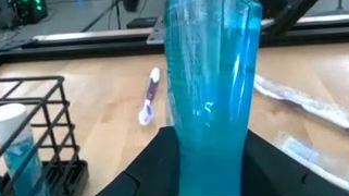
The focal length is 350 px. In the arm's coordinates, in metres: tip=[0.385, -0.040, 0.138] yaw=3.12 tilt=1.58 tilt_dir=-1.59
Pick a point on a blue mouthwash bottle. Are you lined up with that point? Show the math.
Blue mouthwash bottle: at (207, 74)
Going straight down, the gripper lands at: (201, 138)
Offset right in the picture: about 0.002 m
Offset up in the picture: about -0.013 m (measured parallel to the ground, though from here the point appears above the landing spot)
Picture right, in the arm's axes = (cos(yaw), sin(yaw)) = (cos(3.12), sin(3.12)) = (-1.000, 0.022)
Picture up, in the arm's axes = (-sin(yaw), cos(yaw)) = (-0.022, -1.000)
Move = offset right * picture right + offset up * picture up = 0.002 * (-1.000, 0.022) + (-0.013) * (-0.022, -1.000) = (-0.002, 0.013) m
New position = tip + move = (0.385, -0.040) + (-0.002, 0.013) = (0.383, -0.027) m
Distance to move = sqrt((-0.002)^2 + 0.013^2) = 0.013 m
Lined up (within 0.02 m)? 0.013 < 0.02, so yes
